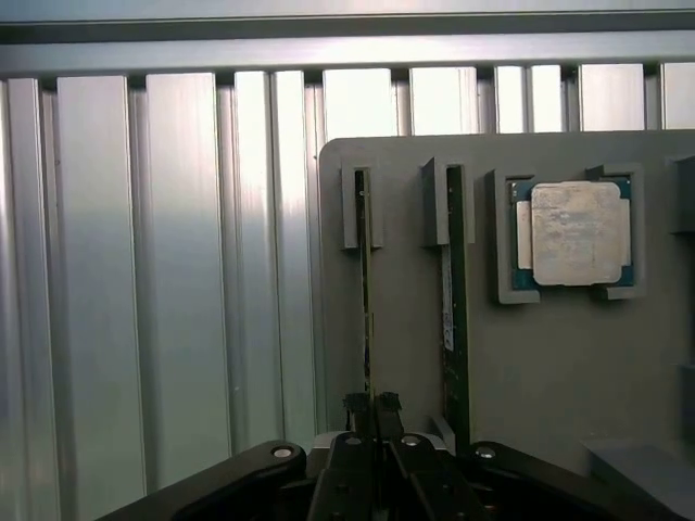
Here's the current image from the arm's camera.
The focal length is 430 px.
the square silver processor chip at (577,234) camera depth ... 0.175 m
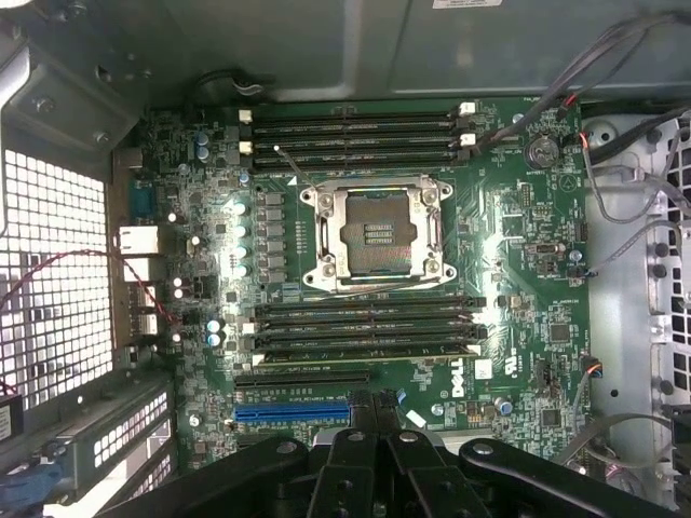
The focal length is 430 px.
the bare processor socket at (375,233) camera depth ... 0.288 m
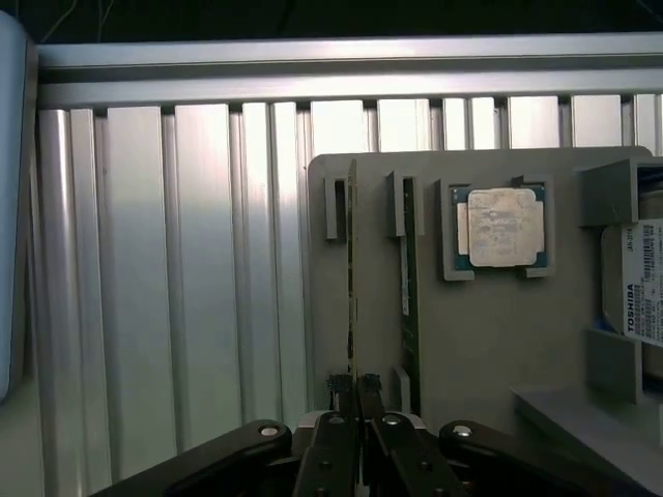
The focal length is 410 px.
the square silver processor at (505,227) camera depth ... 0.222 m
